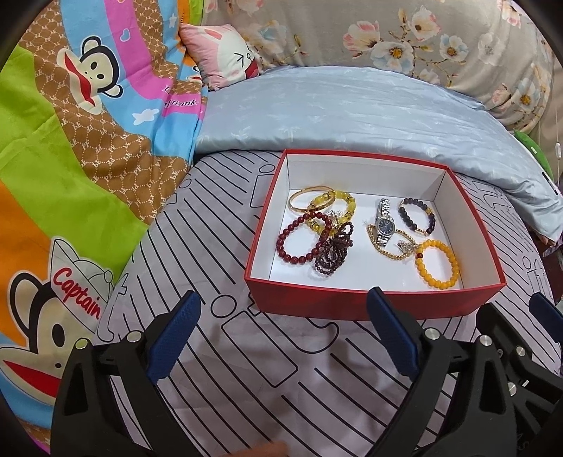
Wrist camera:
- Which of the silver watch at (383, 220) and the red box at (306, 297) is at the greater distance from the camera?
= silver watch
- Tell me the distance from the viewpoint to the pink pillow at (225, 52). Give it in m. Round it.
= 0.63
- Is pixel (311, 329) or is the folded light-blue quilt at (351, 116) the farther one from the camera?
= folded light-blue quilt at (351, 116)
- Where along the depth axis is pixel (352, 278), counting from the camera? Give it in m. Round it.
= 0.20
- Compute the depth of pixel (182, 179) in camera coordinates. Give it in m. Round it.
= 0.37
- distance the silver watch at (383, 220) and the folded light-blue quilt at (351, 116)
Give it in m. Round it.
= 0.29
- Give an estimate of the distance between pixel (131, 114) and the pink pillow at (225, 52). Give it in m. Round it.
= 0.55
